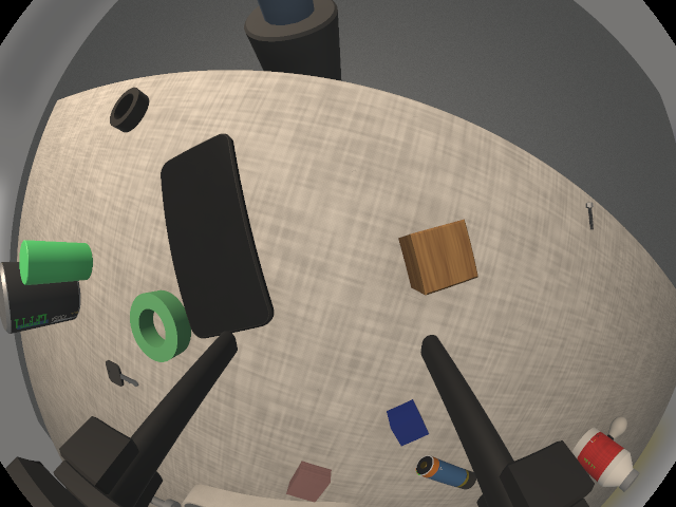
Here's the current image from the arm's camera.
Relative to the camera, the battery seen at (445, 472) sits at a depth of 0.14 meters.
Measured in 3D, the distance from the bolt seen at (590, 213) to the block seen at (407, 423) is 0.25 meters.
The 3D distance between point (310, 201) and the battery seen at (445, 472) comes to 0.25 meters.
